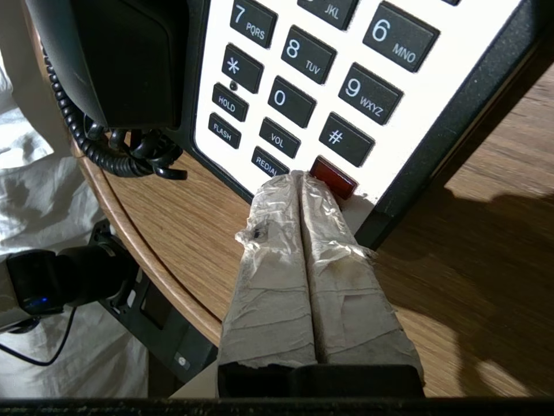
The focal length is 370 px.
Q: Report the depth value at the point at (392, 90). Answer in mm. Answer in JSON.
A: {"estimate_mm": 92}
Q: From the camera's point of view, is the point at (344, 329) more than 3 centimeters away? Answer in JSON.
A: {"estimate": true}
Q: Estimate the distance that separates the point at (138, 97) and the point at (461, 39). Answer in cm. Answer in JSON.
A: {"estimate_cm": 10.4}
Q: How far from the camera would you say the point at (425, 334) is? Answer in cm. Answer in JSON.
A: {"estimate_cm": 15.7}
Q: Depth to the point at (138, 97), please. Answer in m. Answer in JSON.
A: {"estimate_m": 0.132}
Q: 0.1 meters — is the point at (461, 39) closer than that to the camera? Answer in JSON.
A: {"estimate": true}
